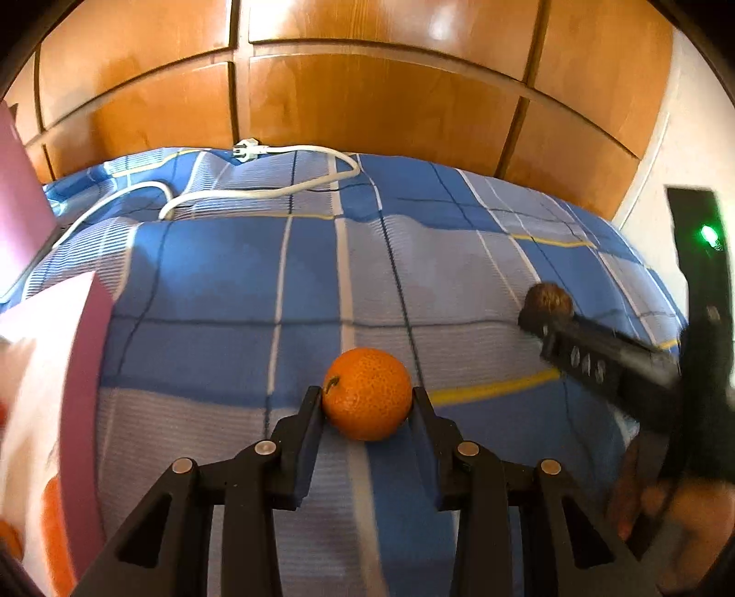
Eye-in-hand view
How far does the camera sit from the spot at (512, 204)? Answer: 0.299 meters.
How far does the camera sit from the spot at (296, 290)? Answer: 0.167 meters.
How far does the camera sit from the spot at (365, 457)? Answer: 0.114 meters.
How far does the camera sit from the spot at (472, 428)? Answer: 0.127 meters.
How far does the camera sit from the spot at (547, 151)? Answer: 0.332 meters.
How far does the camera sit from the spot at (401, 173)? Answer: 0.288 meters.
